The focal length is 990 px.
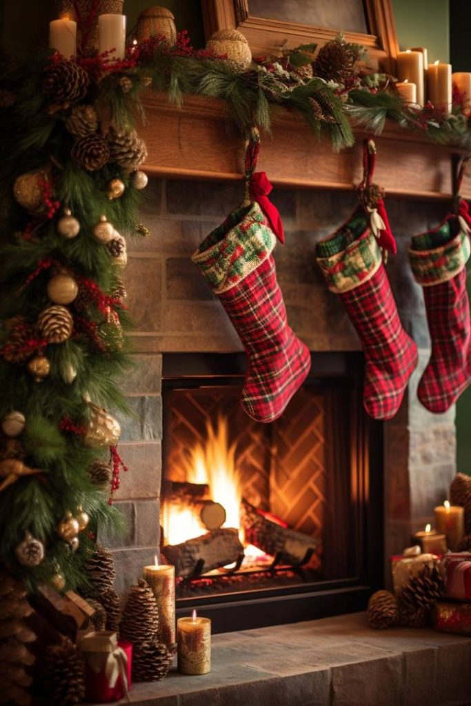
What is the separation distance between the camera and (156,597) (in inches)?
95.3

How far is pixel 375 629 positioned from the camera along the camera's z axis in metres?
2.75

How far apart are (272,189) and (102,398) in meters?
0.82

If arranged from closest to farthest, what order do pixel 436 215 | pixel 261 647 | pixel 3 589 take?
pixel 3 589, pixel 261 647, pixel 436 215

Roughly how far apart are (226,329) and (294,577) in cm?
81

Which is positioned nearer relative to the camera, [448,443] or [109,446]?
[109,446]

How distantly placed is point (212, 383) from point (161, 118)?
0.74 m

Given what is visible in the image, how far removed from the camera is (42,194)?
2143mm

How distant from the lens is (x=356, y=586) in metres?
2.96

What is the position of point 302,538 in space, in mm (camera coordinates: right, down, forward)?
(202, 559, 2986)

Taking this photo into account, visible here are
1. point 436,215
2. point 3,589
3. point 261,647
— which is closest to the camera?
point 3,589

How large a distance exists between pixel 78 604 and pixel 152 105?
45.9 inches

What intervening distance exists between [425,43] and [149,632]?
1.88 meters

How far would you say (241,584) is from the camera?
2.86m

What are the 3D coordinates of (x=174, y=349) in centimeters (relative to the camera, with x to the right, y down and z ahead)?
(-16, -1, 257)

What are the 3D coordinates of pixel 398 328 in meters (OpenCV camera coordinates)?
(0.47, -0.07, 2.84)

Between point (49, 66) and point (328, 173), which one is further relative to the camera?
point (328, 173)

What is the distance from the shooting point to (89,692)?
215cm

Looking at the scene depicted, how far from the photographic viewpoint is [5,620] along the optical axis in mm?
2092

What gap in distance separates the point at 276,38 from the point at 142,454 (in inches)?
46.2

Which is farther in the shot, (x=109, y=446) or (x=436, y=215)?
(x=436, y=215)

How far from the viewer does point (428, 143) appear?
2.81 m

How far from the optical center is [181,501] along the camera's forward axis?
2.87 m
